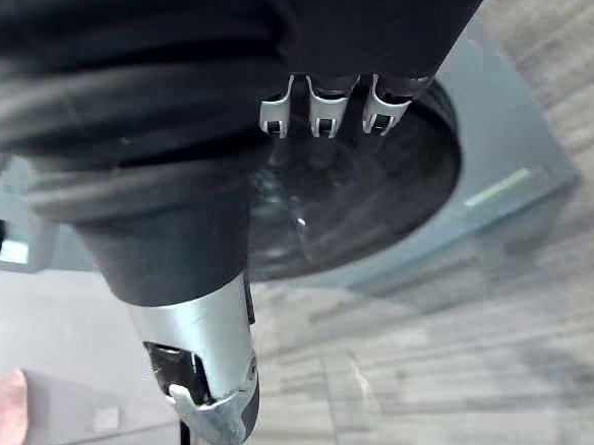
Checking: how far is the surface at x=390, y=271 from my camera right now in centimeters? 74.0 cm
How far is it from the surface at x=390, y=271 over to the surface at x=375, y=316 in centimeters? 11.3 cm
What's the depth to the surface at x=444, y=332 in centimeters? 64.0 cm
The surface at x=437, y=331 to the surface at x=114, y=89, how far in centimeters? 72.9 cm
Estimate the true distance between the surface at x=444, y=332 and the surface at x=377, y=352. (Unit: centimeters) 15.9 cm
